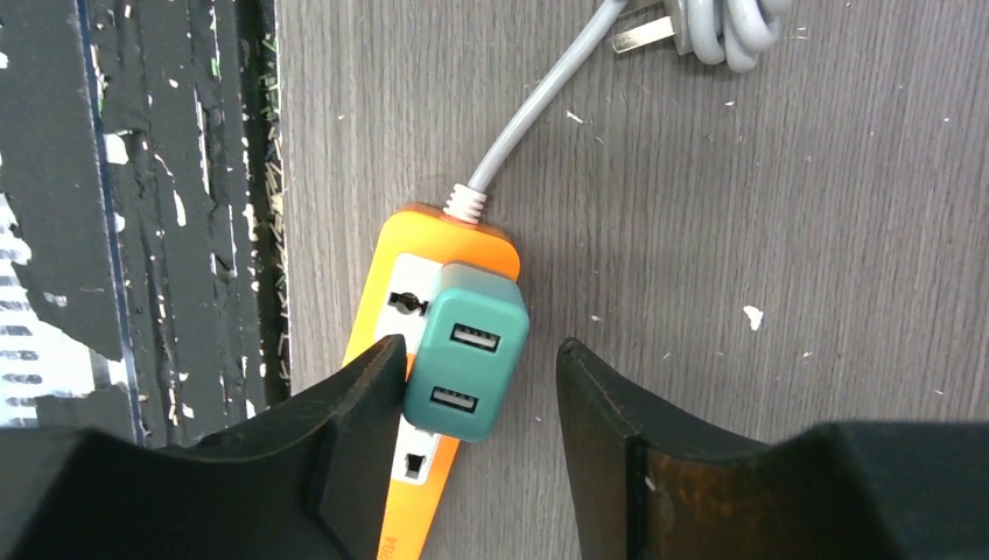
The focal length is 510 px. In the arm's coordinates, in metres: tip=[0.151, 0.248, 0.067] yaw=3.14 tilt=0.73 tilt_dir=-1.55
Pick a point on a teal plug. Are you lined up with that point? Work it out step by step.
Teal plug: pixel (475, 335)
Going straight down, the gripper lands at: (478, 347)
Gap right in the image ≈ 0.000 m
Gap up in the image ≈ 0.009 m
Image right, in the arm's axes = (cos(yaw), sin(yaw)) = (cos(3.14), sin(3.14)) = (-1.000, 0.002)
Image up, in the arm's axes = (-sin(yaw), cos(yaw)) = (-0.002, -1.000)
Move = gap right · image right + gap up · image up = 0.000 · (-1.000, 0.002) + 0.009 · (-0.002, -1.000) = (0.000, -0.009) m
Target = tip + move = (0.151, 0.248) + (0.000, -0.009) = (0.151, 0.239) m
Length of the move = √(0.000² + (-0.009)²) = 0.009 m
Lined up (within 0.02 m)? 0.009 < 0.02, so yes
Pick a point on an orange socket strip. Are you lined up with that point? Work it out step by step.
Orange socket strip: pixel (423, 233)
Going straight down, the gripper lands at: (478, 347)
Gap right in the image ≈ -0.019 m
Gap up in the image ≈ 0.032 m
Image right, in the arm's axes = (cos(yaw), sin(yaw)) = (cos(3.14), sin(3.14)) = (-1.000, 0.002)
Image up, in the arm's axes = (-sin(yaw), cos(yaw)) = (-0.002, -1.000)
Move = gap right · image right + gap up · image up = -0.019 · (-1.000, 0.002) + 0.032 · (-0.002, -1.000) = (0.019, -0.032) m
Target = tip + move = (0.151, 0.248) + (0.019, -0.032) = (0.170, 0.216) m
Length of the move = √(0.019² + (-0.032)²) = 0.037 m
Lined up (within 0.02 m)? 0.037 ≥ 0.02, so no
